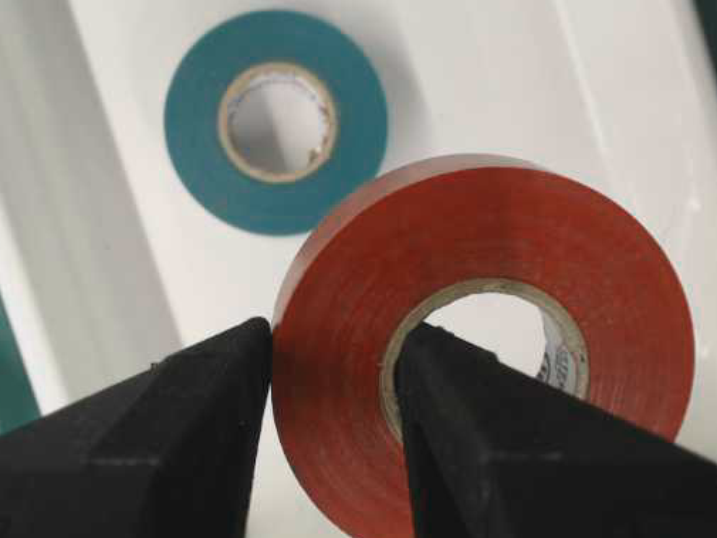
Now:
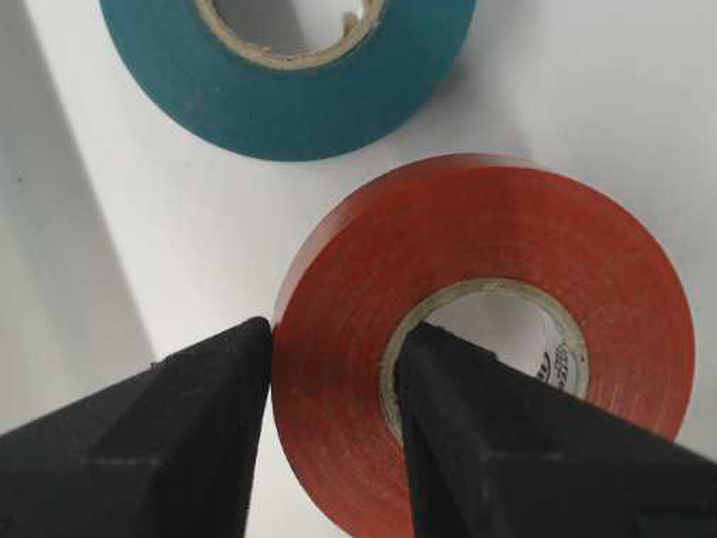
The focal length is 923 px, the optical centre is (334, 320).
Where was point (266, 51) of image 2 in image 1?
[264, 172]
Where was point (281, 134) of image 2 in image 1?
[273, 221]
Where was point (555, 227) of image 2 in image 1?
moved
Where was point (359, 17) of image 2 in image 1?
[321, 152]
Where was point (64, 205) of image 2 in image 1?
[135, 266]
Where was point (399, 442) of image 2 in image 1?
moved
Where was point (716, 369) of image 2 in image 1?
hidden
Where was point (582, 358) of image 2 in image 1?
moved
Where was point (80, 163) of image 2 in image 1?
[145, 240]
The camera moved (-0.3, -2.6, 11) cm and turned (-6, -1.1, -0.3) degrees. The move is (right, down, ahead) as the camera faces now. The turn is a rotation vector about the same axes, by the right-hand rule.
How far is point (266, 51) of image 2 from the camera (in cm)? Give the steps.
Match in image 1: (264, 172)
Lens distortion: small
Corrected for the turn = (264, 172) rotated by (6, 1.1, 0.3) degrees = (281, 71)
Shift in y = 71 - 51 = 20 px
Pixels from centre = 71 - 320 = -249 px
Depth = (focal length * move down - pixels from centre * move ahead) / shift = (923 * (-2.6) - (-249) * 11) / 20 = (-2399.8 - (-2739)) / 20 = 339.2 / 20 = 17.0 cm
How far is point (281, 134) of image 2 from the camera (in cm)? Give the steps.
Match in image 1: (273, 221)
Lens distortion: small
Corrected for the turn = (273, 221) rotated by (6, 1.1, 0.3) degrees = (291, 122)
Shift in y = 122 - 134 = -12 px
Pixels from centre = 122 - 320 = -198 px
Depth = (focal length * move down - pixels from centre * move ahead) / shift = (923 * (-2.6) - (-198) * 11) / (-12) = (-2399.8 - (-2178)) / (-12) = -221.8 / (-12) = 18.5 cm
